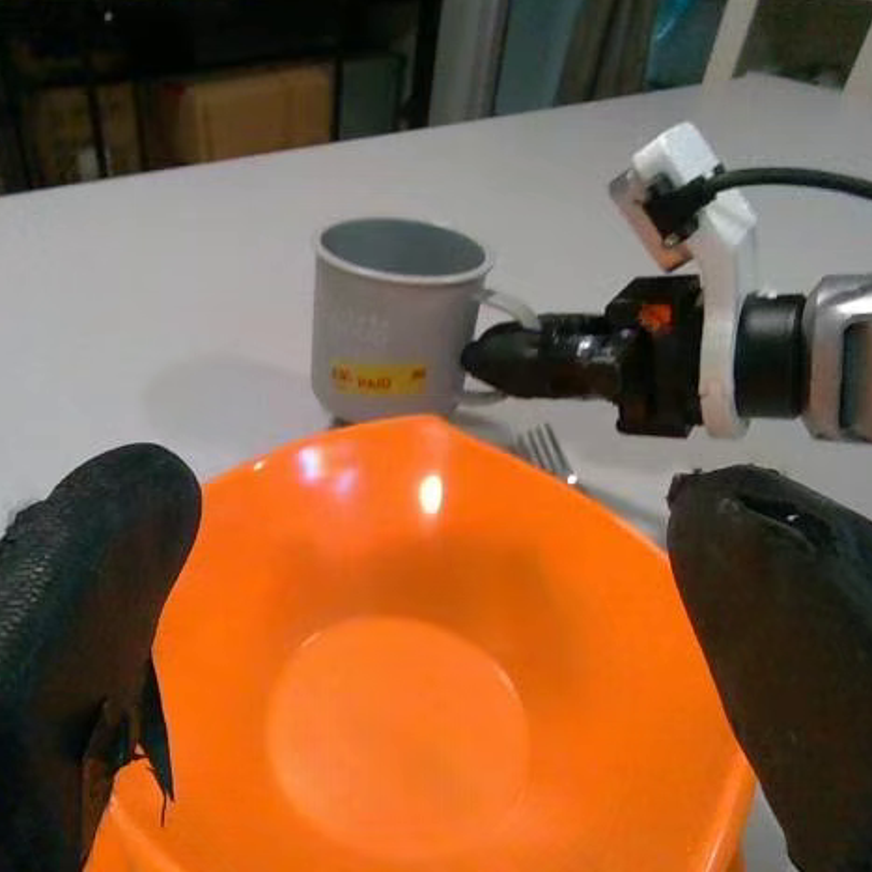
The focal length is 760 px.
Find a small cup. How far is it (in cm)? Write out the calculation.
Position in the image: (398, 297)
Endpoints: (314, 320), (536, 320)
Size in pixels = 536 - 314 = 222 px
True size ~ 9.8 cm
Depth = focal length * true size / size in pixels = 760 * 9.8 / 222 = 33.5 cm
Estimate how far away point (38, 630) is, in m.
0.061
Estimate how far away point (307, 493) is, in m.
0.289
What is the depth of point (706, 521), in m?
0.091
